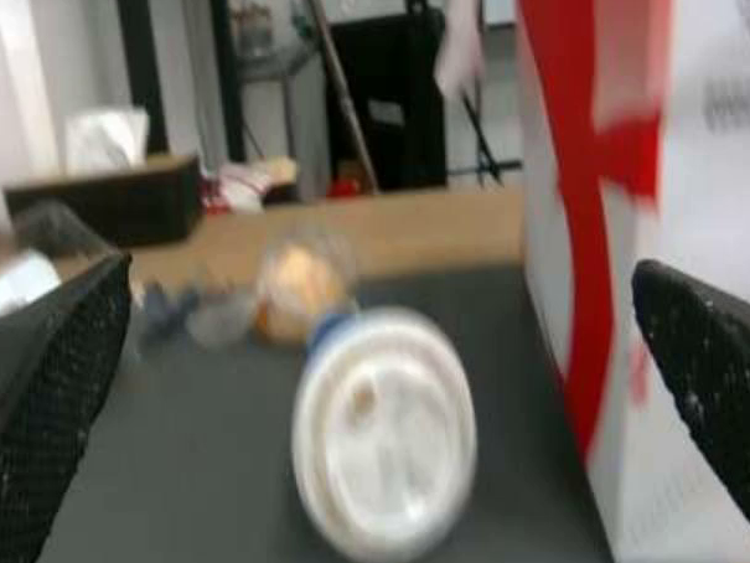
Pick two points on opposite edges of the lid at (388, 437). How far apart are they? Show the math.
Physical size ~ 8.8 cm
Endpoints: (293, 437), (475, 437)
Size in pixels = 475 - 293 = 182 px
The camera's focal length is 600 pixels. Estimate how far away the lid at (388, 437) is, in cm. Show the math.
Distance from the camera = focal length * physical size / size in pixels = 600 * 8.8 / 182 = 29.0 cm
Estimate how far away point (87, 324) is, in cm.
10.5
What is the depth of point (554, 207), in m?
0.339
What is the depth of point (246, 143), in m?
1.535
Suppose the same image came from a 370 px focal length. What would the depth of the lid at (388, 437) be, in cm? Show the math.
Distance from the camera = focal length * physical size / size in pixels = 370 * 8.8 / 182 = 17.9 cm
